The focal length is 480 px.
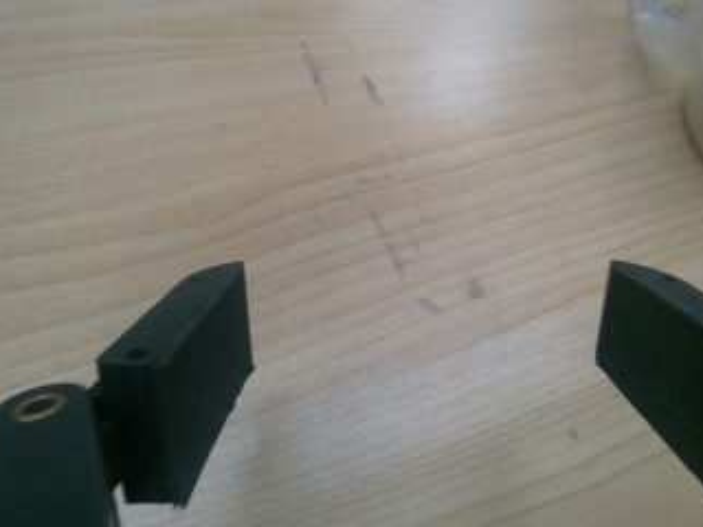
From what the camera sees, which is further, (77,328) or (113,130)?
(113,130)

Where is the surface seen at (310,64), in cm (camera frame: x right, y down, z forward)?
(-1.8, -8.8, 21.1)

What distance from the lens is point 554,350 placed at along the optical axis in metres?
0.145

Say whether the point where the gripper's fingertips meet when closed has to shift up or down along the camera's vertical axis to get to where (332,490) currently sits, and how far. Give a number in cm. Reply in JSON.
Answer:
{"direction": "down", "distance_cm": 5.1}

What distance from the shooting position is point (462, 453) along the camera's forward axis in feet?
0.419

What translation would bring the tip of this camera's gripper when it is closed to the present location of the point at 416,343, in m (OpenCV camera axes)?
(0.004, 0.017, 0.031)

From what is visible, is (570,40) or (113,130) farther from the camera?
(570,40)

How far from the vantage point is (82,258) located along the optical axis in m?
0.156

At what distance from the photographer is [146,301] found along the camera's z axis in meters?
0.149

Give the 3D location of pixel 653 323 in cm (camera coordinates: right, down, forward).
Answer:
(5.3, 1.1, 8.0)

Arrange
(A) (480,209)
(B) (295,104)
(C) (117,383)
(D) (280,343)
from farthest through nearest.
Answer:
1. (B) (295,104)
2. (A) (480,209)
3. (D) (280,343)
4. (C) (117,383)

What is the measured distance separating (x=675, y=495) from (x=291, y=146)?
6.54 inches

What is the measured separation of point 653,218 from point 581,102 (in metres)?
0.066

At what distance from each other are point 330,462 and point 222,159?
11.4 cm

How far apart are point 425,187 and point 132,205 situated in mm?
103

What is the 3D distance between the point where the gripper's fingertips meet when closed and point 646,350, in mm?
49

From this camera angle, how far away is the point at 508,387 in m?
0.138

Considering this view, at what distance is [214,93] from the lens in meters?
0.198

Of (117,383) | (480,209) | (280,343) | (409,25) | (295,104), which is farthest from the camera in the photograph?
(409,25)

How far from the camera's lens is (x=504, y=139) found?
0.631 feet

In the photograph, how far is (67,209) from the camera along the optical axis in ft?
0.543

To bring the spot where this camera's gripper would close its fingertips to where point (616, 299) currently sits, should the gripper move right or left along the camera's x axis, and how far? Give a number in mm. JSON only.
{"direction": "right", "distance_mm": 36}

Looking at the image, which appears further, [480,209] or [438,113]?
[438,113]

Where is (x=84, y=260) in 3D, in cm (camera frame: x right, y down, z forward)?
(-8.5, -0.1, 15.6)

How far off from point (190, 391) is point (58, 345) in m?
0.091

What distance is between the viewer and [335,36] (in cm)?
22.3
